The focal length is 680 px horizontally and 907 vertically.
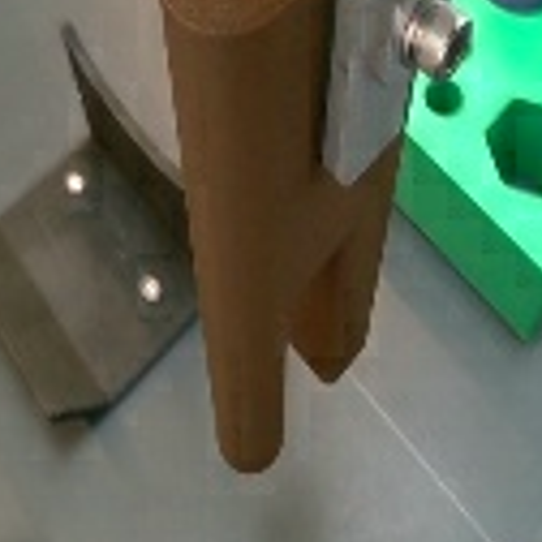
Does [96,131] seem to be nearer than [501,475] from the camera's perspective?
No

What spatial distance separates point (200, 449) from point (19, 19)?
11.00 inches

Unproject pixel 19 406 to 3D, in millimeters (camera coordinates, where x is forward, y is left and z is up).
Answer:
(356, 133, -53)

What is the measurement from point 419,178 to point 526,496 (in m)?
0.133

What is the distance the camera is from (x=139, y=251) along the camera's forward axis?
383 mm

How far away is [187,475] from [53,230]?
0.136 m

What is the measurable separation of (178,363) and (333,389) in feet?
0.272

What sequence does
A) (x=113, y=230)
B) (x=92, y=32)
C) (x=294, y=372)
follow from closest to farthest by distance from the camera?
(x=294, y=372), (x=113, y=230), (x=92, y=32)

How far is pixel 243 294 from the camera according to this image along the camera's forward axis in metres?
0.168

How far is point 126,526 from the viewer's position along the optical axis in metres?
0.330

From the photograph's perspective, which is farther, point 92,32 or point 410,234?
point 92,32

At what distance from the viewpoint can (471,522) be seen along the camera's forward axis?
1.070 ft

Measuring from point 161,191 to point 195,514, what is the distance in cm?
12.4

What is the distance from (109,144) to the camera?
0.394 meters

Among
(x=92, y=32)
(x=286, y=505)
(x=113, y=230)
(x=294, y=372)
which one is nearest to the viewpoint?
(x=286, y=505)

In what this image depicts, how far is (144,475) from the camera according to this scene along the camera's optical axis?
1.113ft

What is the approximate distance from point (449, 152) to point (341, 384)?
0.351ft

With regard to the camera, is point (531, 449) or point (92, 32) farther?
point (92, 32)

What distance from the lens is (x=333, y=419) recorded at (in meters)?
0.348

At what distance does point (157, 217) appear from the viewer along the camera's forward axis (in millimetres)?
390

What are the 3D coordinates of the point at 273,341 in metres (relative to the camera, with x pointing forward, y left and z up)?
(0.187, -0.001, -0.014)

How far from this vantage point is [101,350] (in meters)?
0.360

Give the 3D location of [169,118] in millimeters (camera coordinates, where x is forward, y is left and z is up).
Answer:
(431, 65, 74)
